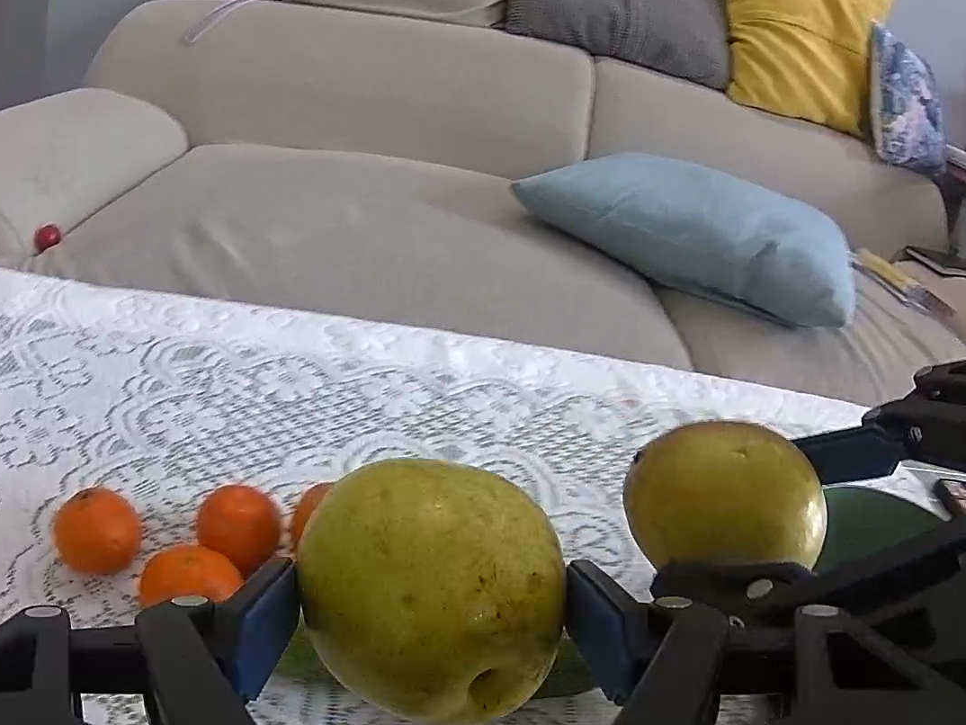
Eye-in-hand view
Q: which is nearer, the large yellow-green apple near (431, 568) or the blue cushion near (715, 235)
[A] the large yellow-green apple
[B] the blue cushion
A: [A]
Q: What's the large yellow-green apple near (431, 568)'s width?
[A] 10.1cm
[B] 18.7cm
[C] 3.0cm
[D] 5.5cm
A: [D]
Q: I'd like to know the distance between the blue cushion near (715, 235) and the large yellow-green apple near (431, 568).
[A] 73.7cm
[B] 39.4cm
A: [A]
